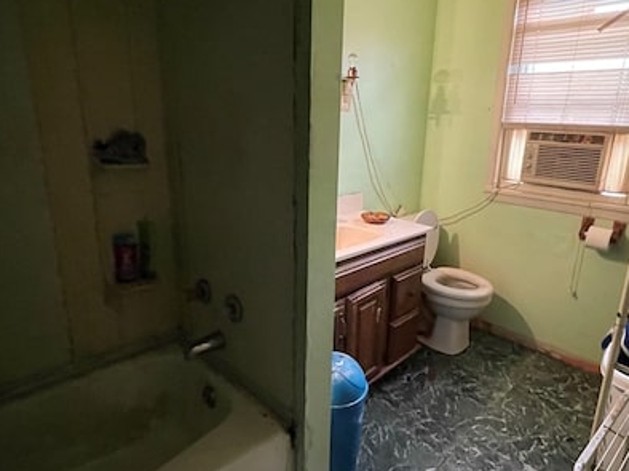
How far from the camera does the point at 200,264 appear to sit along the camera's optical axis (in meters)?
1.57

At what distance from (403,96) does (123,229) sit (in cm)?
172

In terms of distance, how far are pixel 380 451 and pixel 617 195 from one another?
5.76 ft

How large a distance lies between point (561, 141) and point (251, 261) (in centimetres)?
190

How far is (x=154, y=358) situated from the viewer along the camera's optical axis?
1.66 m

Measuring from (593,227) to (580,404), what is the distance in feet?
2.98

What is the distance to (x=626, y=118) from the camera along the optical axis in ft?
6.18

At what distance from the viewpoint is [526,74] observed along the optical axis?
7.19 feet

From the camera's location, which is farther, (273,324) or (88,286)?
(88,286)

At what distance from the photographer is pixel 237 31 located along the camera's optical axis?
3.75ft

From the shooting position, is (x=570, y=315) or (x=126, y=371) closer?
(x=126, y=371)

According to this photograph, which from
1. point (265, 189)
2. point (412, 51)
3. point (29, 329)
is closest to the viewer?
point (265, 189)

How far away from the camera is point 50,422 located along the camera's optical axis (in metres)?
1.51

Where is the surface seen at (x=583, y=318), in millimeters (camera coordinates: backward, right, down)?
(-2154, 1547, 473)

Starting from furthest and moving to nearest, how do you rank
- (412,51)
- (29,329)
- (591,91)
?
(412,51)
(591,91)
(29,329)

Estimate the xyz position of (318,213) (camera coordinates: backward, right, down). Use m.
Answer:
(-1.09, 0.02, -0.06)

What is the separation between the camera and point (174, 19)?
4.51ft

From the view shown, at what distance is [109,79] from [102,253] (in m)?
0.60

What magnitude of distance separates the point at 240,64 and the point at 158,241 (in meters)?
0.81

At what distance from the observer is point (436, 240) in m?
2.46

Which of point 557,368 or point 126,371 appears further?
point 557,368

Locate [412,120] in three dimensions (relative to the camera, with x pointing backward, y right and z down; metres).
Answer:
(-2.55, 0.65, -0.74)

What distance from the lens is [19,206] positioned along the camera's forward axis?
4.52 ft
